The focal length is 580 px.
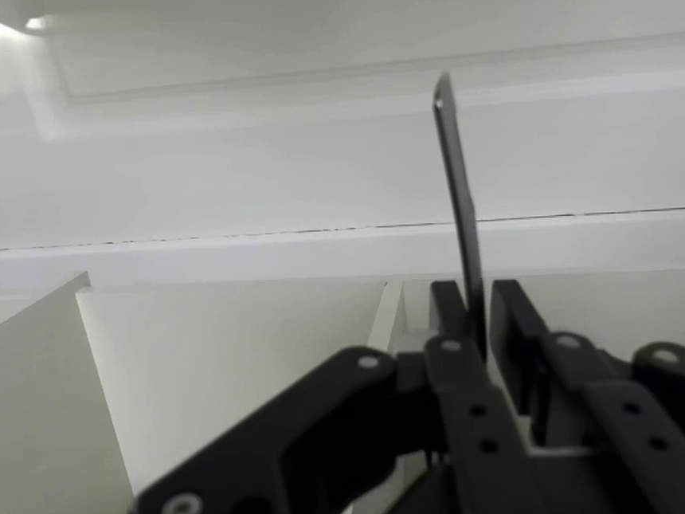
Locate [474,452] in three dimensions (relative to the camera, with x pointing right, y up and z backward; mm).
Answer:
(20, -29, -87)

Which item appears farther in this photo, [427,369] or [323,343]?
[323,343]

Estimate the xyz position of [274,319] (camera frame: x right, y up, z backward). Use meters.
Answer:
(-0.050, -0.046, -0.434)

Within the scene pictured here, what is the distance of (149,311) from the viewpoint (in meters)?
0.450

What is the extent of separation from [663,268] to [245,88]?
0.382 meters

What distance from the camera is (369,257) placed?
1.929 ft

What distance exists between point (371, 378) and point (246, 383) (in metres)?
0.360

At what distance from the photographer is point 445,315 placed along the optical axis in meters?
0.146

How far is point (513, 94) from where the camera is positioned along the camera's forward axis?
1.690 ft

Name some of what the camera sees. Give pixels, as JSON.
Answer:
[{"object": "spatula", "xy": [456, 160]}]

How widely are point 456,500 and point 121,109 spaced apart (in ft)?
1.863

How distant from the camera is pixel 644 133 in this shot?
0.513 m

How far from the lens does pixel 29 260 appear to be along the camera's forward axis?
25.46 inches

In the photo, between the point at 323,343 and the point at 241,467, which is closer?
the point at 241,467

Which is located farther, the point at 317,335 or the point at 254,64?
the point at 254,64

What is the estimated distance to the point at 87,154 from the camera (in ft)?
1.944

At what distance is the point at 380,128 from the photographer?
1.782 feet

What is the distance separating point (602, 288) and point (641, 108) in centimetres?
21.1
